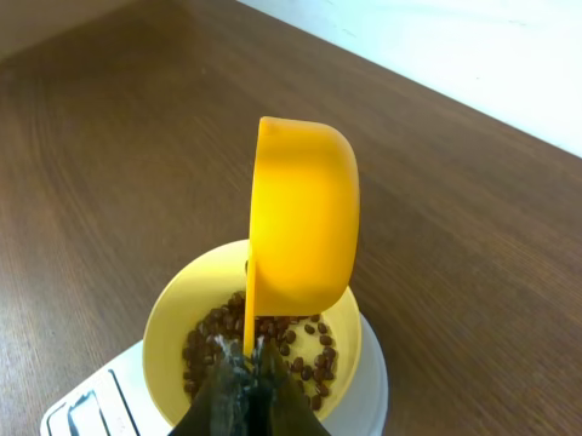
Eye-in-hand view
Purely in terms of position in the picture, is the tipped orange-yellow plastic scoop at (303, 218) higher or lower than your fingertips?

Higher.

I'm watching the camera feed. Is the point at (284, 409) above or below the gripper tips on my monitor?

Below.

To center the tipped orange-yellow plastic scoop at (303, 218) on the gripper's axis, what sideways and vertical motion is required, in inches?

0.5 in right, 1.1 in up.

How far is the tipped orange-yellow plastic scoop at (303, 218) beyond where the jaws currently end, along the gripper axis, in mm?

Around 20 mm.

